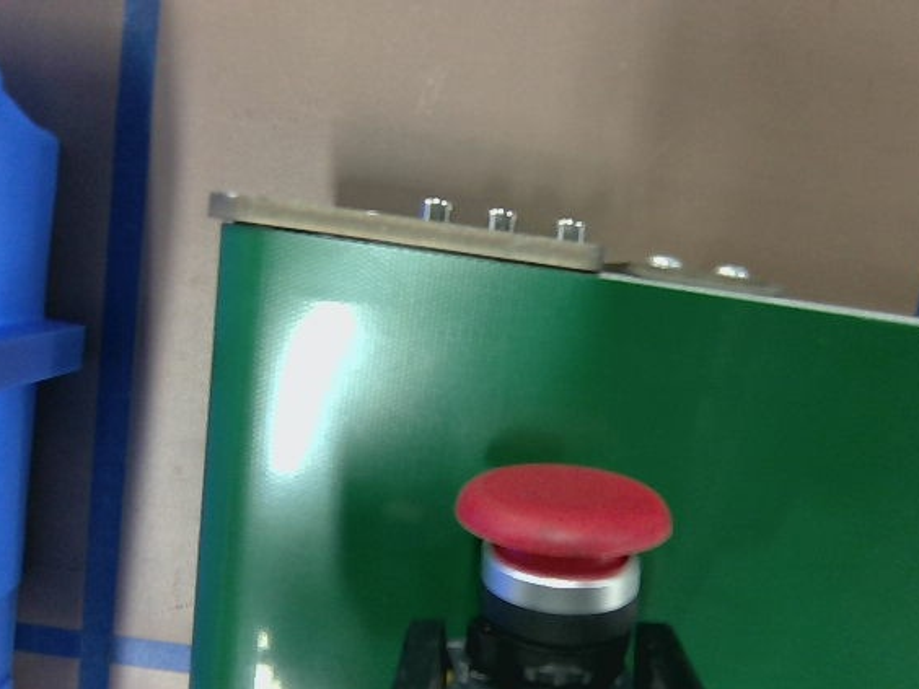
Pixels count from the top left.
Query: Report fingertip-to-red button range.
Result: Roughly 0.040 m.
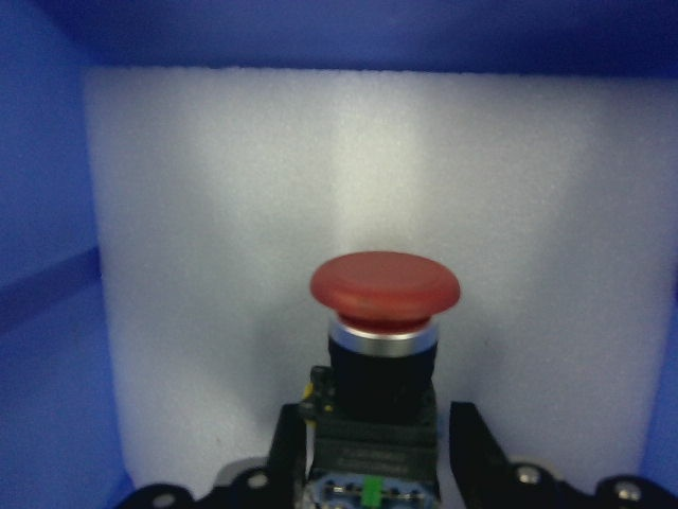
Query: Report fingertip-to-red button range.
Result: Roughly 0.064 m.
